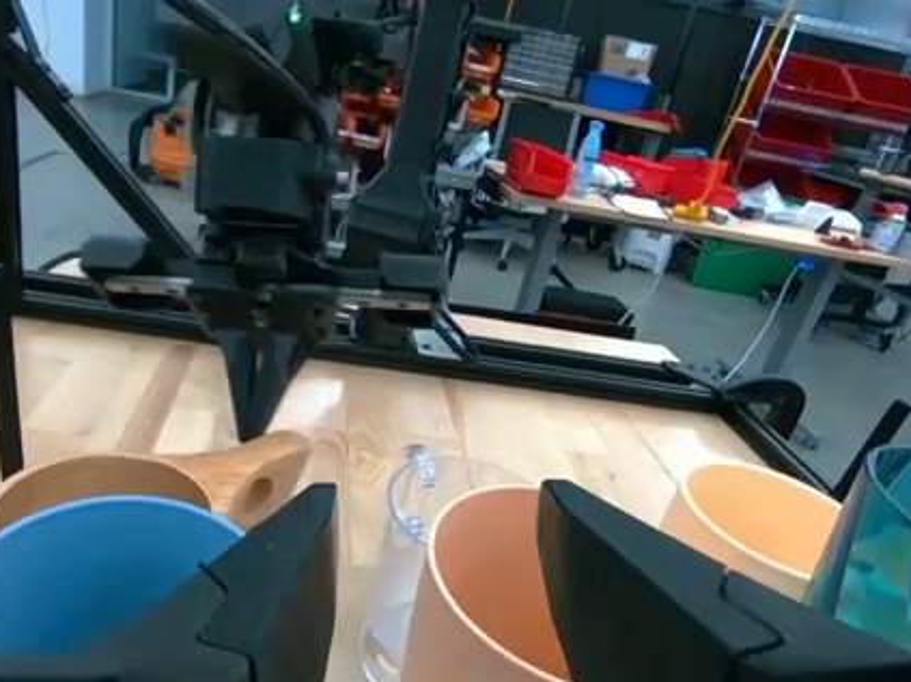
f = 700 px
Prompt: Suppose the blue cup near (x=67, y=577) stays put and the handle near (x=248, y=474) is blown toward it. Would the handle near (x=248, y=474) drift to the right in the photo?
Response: No.

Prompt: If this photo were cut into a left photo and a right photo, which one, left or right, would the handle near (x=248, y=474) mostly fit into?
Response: Left.

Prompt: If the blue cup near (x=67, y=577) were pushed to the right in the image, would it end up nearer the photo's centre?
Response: Yes.

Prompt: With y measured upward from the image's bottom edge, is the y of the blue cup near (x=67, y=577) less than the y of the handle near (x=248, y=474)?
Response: Yes.

